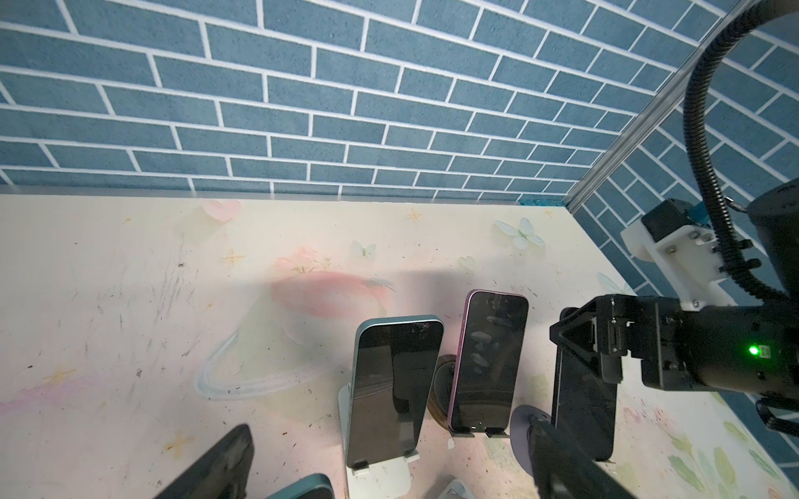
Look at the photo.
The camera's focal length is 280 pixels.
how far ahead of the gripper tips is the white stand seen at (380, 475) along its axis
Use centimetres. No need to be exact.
Around 10 centimetres.
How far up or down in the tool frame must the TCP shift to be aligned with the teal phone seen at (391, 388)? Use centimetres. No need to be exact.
10 centimetres down.
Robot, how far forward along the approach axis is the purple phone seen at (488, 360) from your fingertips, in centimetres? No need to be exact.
Around 16 centimetres.
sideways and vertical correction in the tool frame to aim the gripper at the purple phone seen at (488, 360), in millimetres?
104 millimetres right; 128 millimetres down.
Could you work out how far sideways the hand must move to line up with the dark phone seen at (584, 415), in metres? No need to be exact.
0.20 metres right.
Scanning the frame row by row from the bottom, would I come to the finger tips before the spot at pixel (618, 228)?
Yes.
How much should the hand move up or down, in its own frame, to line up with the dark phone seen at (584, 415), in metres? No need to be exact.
0.17 metres down.
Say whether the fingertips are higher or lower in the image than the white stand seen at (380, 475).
Higher.
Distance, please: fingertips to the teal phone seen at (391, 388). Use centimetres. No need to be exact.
Around 14 centimetres.
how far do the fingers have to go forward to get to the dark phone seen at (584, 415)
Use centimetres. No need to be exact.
Around 13 centimetres.
